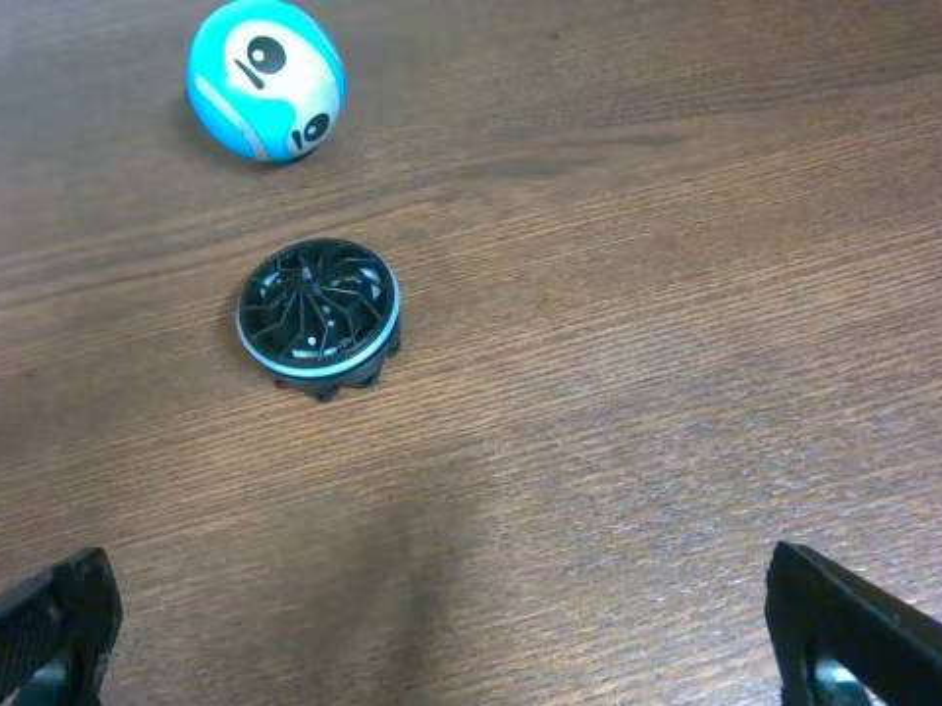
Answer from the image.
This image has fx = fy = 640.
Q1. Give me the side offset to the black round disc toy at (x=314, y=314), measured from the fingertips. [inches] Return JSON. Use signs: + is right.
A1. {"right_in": -1.4}

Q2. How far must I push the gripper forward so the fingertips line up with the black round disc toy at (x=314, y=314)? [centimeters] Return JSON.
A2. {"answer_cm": 11.3}

